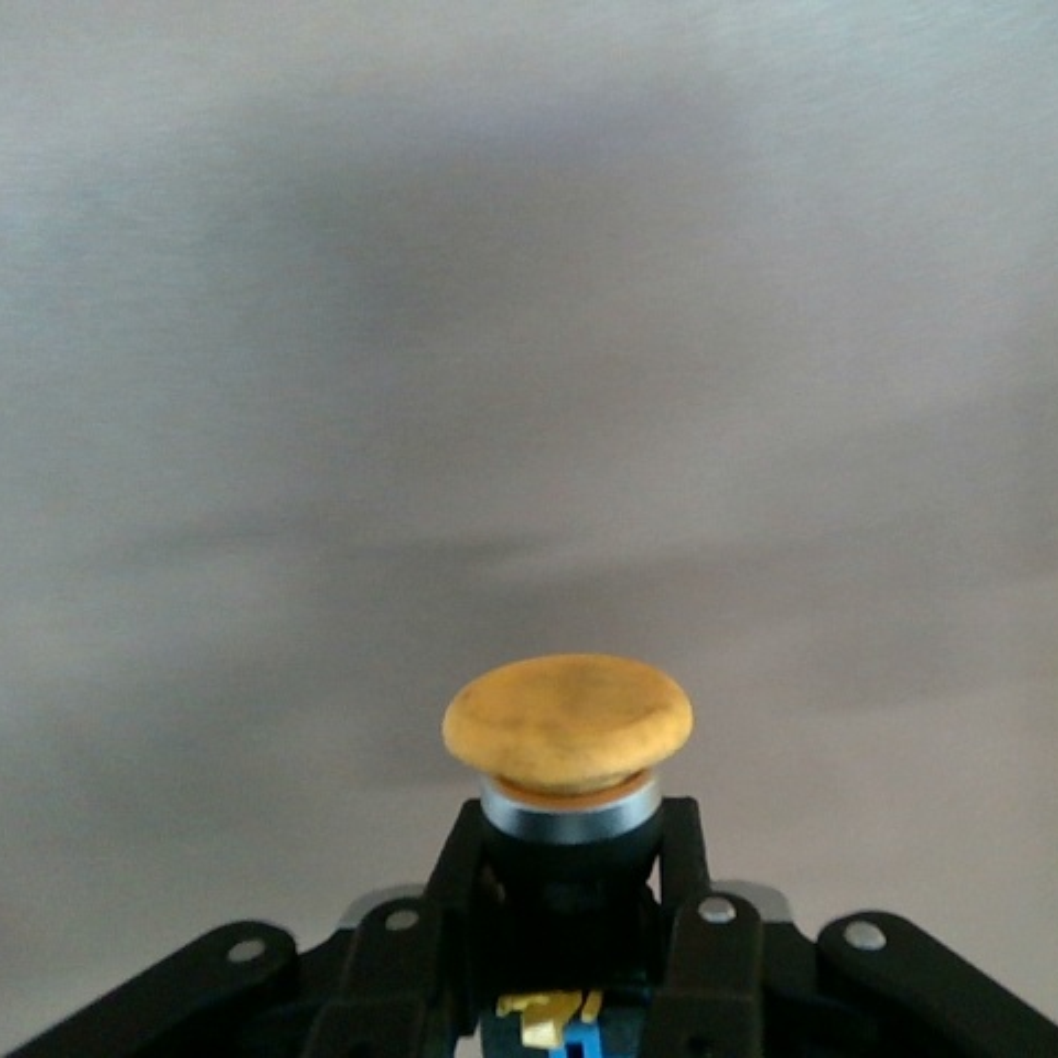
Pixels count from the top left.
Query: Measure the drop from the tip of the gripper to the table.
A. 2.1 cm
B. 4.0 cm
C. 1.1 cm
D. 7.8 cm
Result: D
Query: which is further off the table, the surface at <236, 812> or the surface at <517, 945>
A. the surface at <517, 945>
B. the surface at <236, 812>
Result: A
